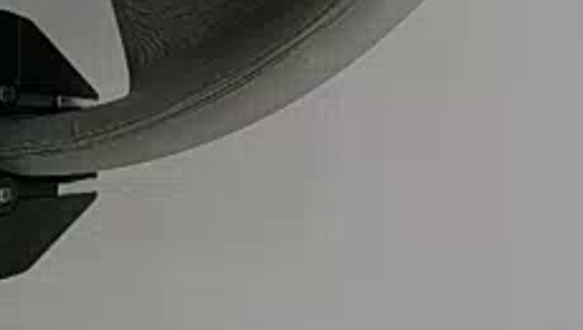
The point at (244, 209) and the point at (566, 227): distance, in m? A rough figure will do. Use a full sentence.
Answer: The 3D distance between the point at (244, 209) and the point at (566, 227) comes to 0.16 metres.
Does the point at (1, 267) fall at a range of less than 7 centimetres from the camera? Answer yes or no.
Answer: no
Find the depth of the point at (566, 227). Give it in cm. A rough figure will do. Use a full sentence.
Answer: Seen from the camera, the point at (566, 227) lies at a depth of 26 centimetres.
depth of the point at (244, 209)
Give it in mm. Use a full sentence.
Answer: From where the picture was taken, the point at (244, 209) is about 292 millimetres away.
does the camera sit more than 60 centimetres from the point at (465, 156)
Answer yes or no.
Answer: no
